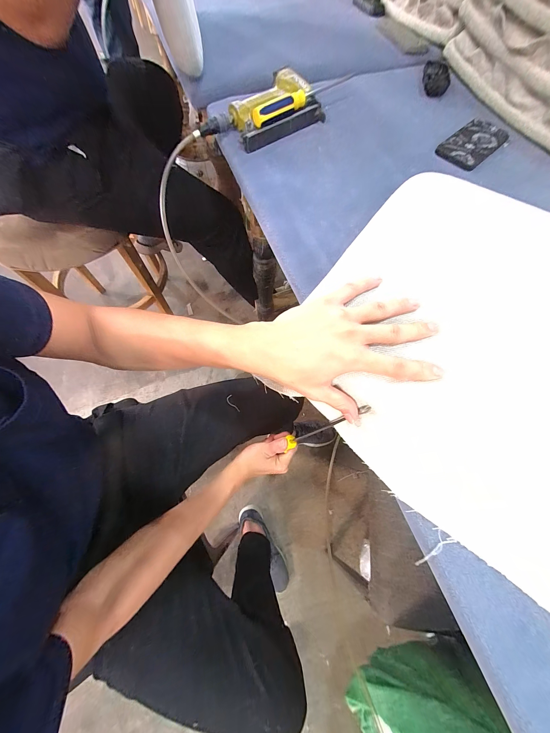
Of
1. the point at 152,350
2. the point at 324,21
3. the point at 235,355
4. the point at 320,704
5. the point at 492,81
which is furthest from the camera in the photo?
the point at 320,704

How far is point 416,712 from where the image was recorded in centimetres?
35.9

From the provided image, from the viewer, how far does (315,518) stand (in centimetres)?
93.0

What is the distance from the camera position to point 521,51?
1.543ft

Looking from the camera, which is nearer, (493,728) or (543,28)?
(493,728)

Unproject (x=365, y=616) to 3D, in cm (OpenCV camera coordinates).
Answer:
(28.6, 78.8, 79.7)

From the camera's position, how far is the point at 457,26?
577mm

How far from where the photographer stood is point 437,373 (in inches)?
9.70

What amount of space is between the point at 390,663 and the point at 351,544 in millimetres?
495

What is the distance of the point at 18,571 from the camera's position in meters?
0.204

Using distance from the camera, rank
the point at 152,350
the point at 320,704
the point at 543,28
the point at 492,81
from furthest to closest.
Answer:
the point at 320,704 > the point at 492,81 > the point at 543,28 > the point at 152,350

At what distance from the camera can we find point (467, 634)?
0.231m

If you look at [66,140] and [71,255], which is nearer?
[66,140]

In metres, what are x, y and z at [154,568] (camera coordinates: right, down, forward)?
(-0.170, 0.284, 0.355)

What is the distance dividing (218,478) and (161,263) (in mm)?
975

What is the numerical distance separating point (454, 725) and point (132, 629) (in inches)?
18.66

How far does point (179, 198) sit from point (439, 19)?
76.1cm

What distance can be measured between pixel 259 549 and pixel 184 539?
0.392 metres

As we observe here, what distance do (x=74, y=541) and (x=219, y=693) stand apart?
0.320 metres

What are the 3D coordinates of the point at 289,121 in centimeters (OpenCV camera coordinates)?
(2.7, -46.3, 47.6)

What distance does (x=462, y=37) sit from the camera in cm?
57.2

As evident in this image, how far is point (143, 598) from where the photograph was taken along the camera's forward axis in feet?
1.119

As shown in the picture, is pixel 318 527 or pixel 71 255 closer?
pixel 71 255
